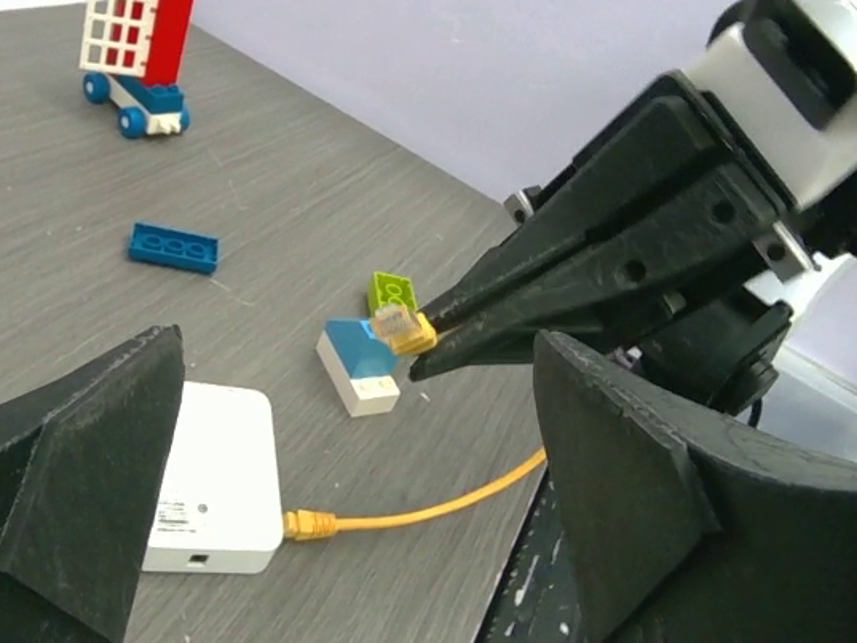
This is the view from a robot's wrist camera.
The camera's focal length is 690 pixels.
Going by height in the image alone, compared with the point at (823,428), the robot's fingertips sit higher.
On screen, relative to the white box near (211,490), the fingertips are higher.
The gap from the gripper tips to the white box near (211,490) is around 9.1 in.
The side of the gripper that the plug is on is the right.
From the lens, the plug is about 8.0 in away.
